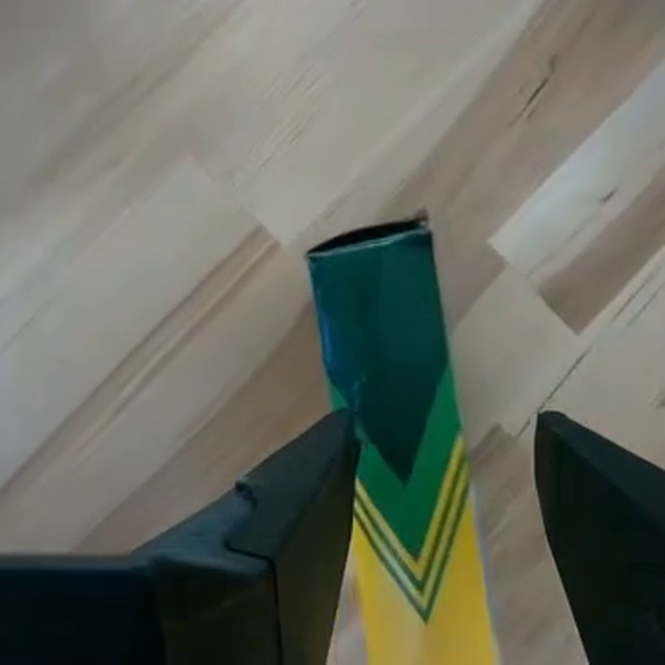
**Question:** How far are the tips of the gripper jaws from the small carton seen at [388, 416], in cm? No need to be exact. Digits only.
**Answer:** 4

